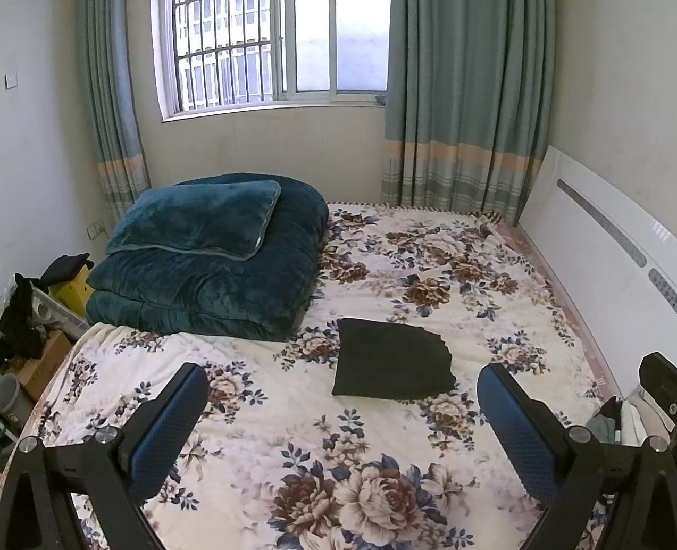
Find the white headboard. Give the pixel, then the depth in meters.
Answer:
[621, 281], 0.833 meters

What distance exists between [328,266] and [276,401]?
1.928 feet

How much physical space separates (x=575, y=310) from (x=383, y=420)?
2.914ft

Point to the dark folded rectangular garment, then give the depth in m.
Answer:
[391,367], 0.878 m

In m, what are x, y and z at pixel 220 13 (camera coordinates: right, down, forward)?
(-0.722, -1.570, 1.414)

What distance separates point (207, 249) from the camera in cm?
104.8

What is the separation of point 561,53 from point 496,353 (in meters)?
1.56

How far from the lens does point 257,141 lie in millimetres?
1698

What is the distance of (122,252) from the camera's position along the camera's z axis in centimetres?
105.6

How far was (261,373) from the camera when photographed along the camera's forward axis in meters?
0.86

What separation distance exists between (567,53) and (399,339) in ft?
5.35

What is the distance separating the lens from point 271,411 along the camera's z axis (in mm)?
772

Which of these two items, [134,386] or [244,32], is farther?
[244,32]

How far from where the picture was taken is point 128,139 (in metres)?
1.60

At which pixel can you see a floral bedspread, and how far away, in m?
(382, 493), 0.594 m

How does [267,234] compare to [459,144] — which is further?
[459,144]

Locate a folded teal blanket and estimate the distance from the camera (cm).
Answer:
(212,270), 99.5 cm

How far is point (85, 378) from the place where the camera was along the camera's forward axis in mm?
780

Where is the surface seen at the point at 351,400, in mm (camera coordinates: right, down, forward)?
(32, 323, 799)

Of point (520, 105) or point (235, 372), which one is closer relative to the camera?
point (235, 372)

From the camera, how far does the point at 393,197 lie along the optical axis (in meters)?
1.77
